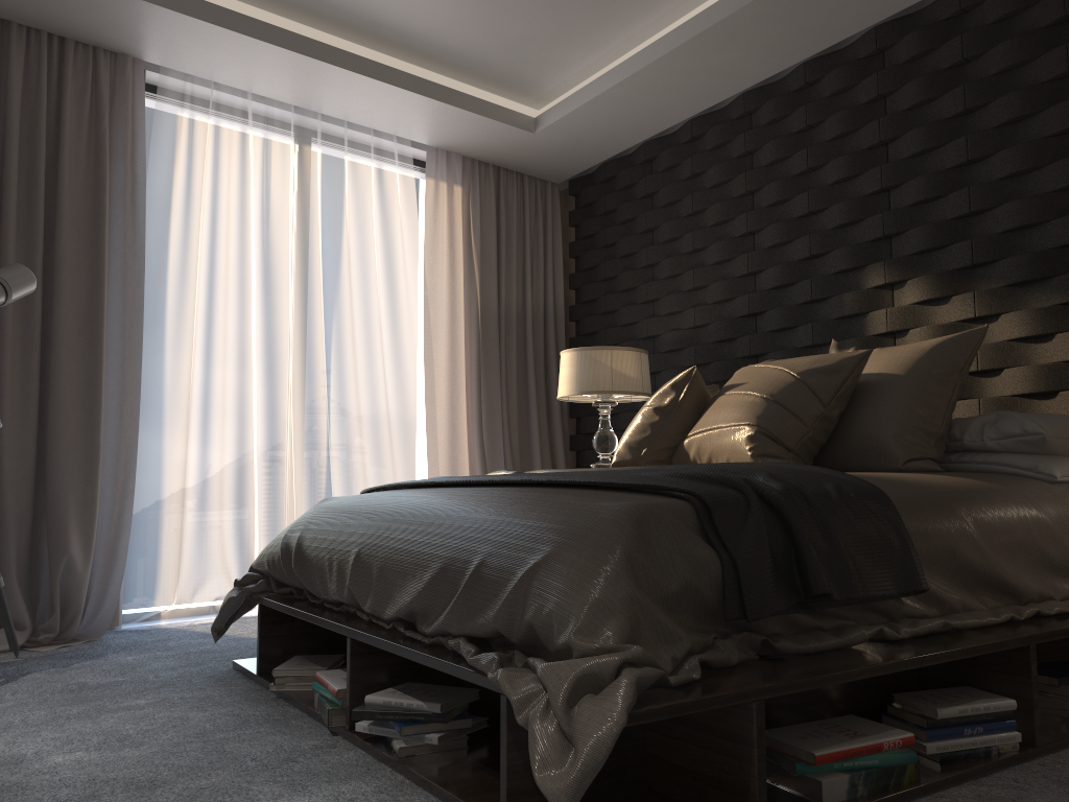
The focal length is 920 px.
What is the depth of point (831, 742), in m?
1.78
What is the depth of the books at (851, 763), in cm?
178.6
